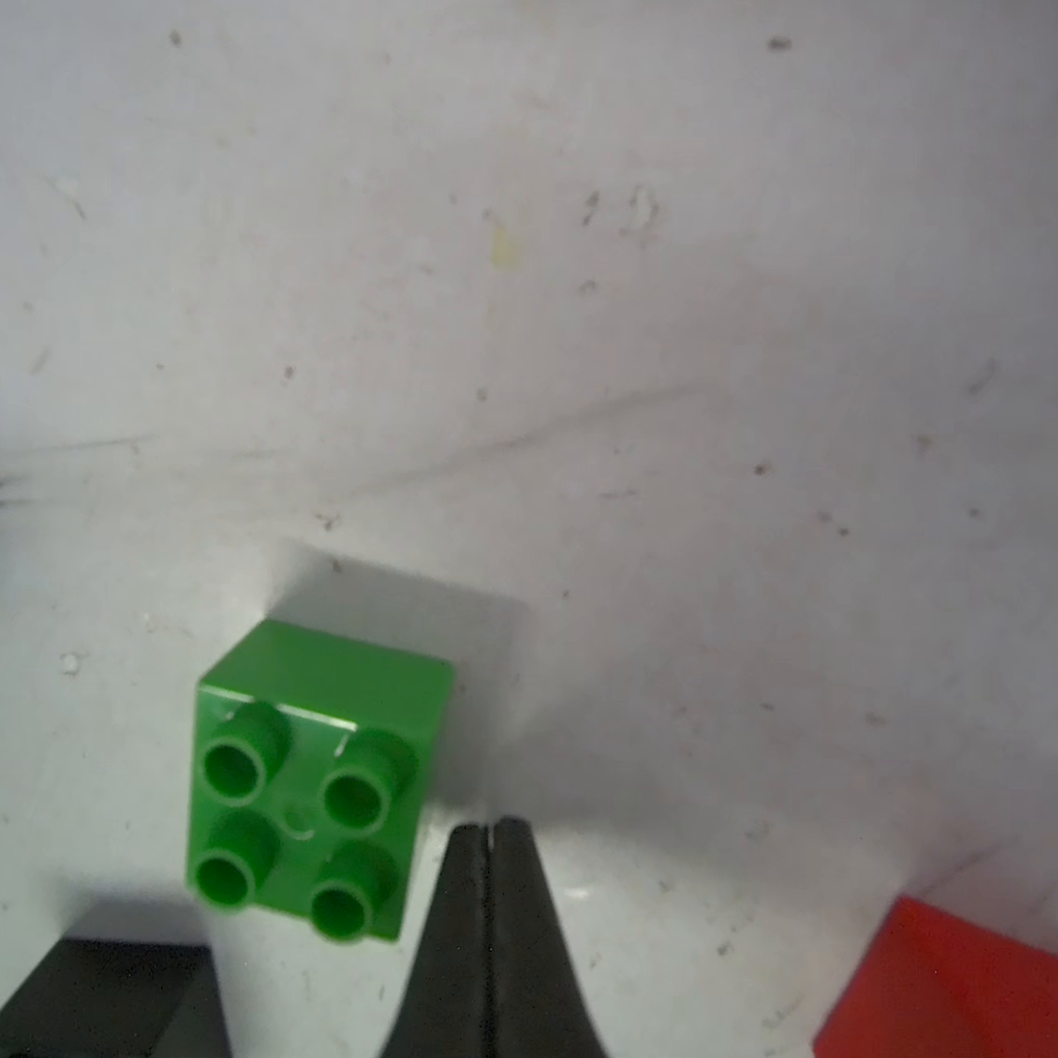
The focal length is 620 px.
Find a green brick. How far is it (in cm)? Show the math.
Pixel: (320, 713)
Edges: (193, 756), (422, 805)
Span in the image = √((422 − 193)² + (805 − 756)²) = 234 px
Real span ≈ 3.0 cm
Distance from the camera = focal length × real span ÷ span in the image = 620 × 3.0 ÷ 234 = 7.9 cm
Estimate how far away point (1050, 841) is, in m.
0.093
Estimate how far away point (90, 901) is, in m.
0.117
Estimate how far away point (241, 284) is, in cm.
8.8
